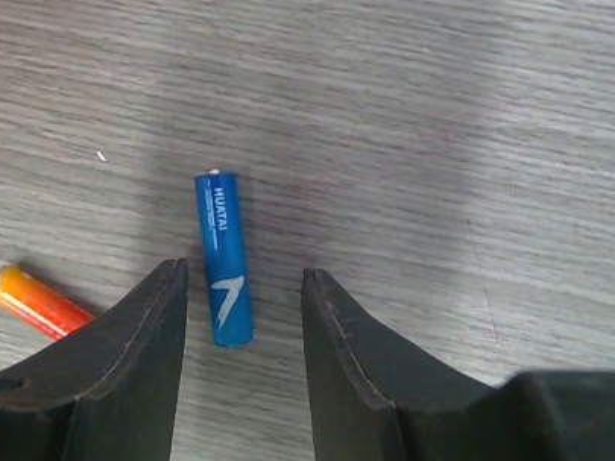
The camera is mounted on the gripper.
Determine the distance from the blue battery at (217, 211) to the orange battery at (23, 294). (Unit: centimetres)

Approximately 5.3 centimetres

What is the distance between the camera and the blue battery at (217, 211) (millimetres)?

Approximately 142 millimetres

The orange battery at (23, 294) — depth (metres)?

Approximately 0.147 metres

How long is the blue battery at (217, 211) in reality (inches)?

Approximately 1.7 inches

